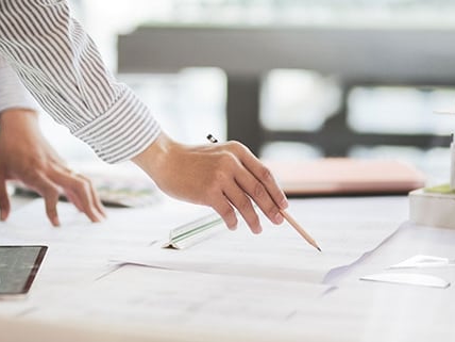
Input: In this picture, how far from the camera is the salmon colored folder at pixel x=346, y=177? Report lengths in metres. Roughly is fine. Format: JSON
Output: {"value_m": 2.5}
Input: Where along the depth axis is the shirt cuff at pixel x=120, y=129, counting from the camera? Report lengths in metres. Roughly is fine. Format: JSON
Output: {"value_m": 2.1}
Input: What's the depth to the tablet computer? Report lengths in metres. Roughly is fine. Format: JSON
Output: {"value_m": 1.8}
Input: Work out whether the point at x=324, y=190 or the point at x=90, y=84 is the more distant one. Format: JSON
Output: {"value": "point at x=324, y=190"}
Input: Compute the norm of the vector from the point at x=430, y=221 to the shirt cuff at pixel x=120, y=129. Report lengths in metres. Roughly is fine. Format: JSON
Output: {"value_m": 0.4}
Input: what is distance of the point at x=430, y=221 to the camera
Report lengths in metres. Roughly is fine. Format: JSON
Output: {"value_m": 2.2}
